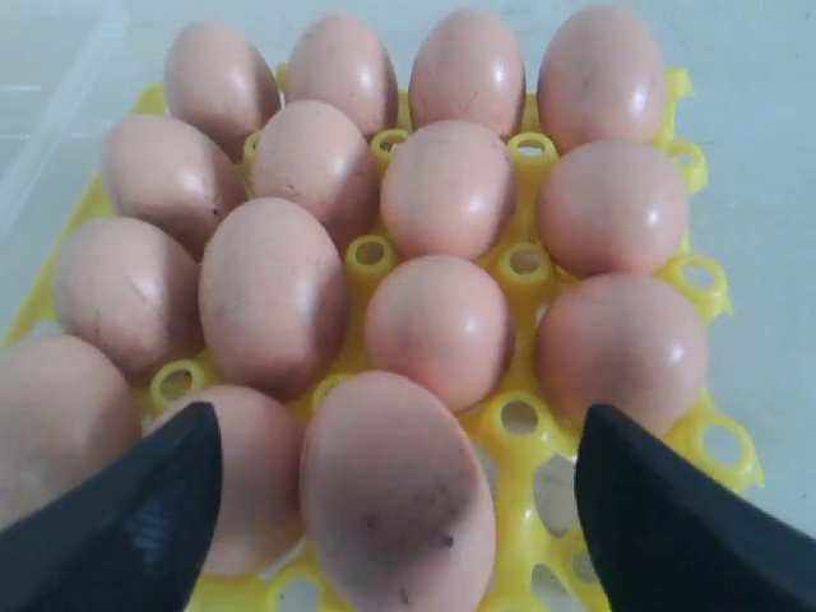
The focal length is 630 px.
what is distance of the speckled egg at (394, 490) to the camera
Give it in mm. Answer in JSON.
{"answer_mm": 131}
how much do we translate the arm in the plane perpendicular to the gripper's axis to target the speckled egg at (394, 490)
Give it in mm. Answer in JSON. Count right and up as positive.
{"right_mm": -2, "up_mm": -15}
